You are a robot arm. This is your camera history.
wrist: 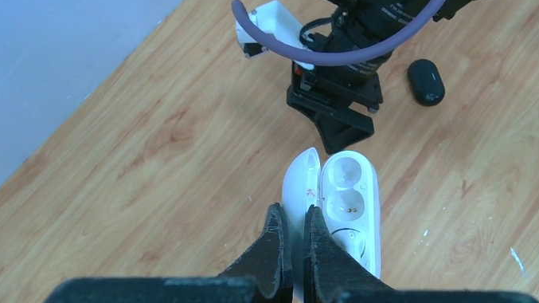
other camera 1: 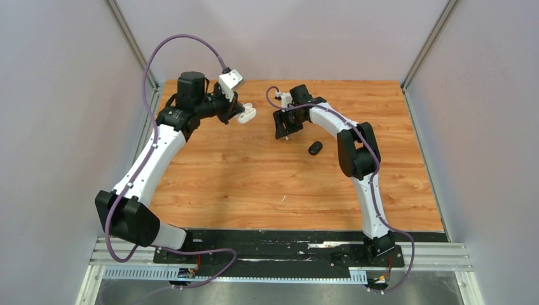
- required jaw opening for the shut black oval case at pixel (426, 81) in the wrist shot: 0.04 m.
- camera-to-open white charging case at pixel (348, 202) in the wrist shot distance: 0.14 m.
